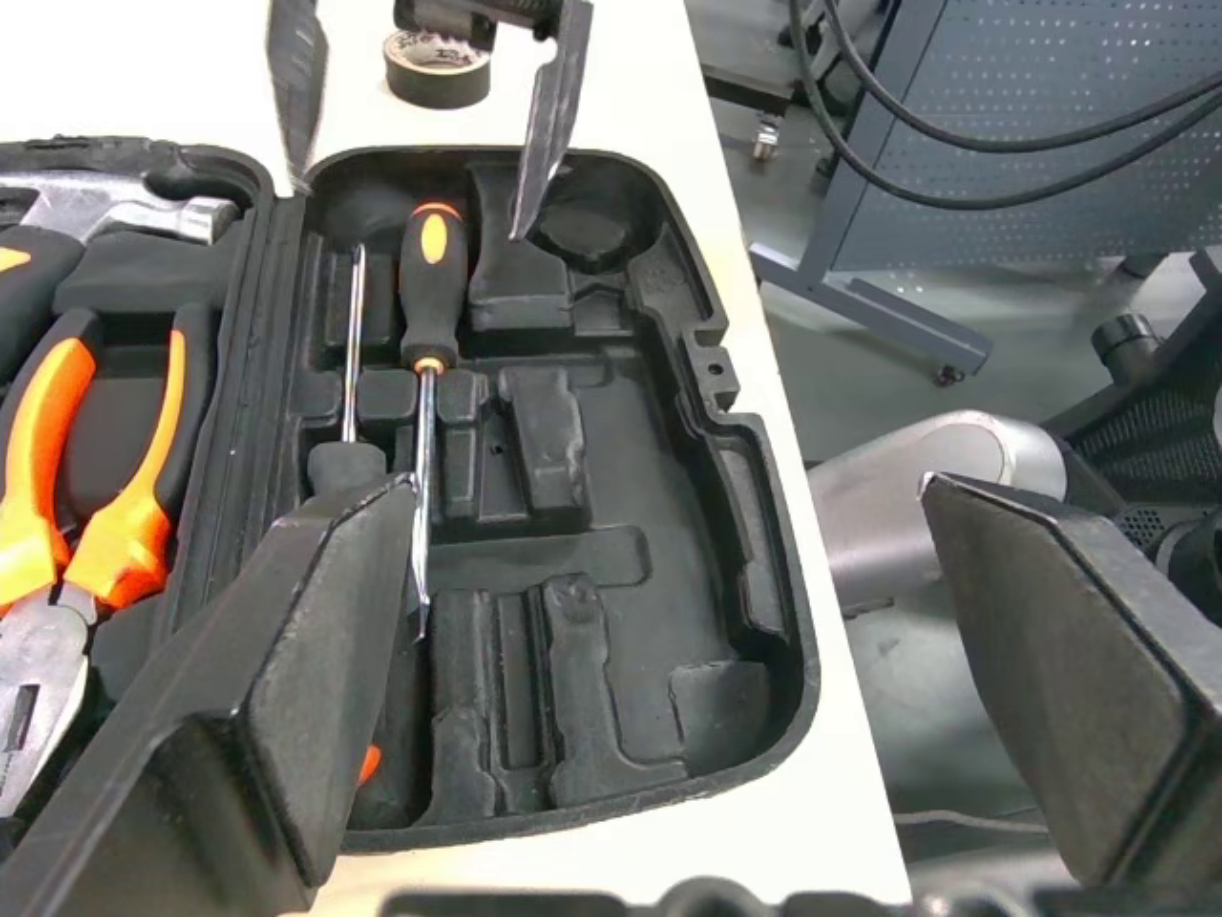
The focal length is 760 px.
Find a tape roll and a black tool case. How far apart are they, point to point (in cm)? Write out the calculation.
Tape roll: at (434, 71), depth ≈ 34.8 cm
Black tool case: at (617, 660), depth ≈ 20.4 cm
Gap across the image ≈ 24.9 cm
Depth gap = 34.8 - 20.4 = 14.4 cm
Total distance = √(gap across the image² + depth gap²) = √(24.9² + 14.4²) = 28.8 cm
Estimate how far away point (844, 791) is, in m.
0.20
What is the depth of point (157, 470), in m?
0.20
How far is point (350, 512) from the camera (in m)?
0.08
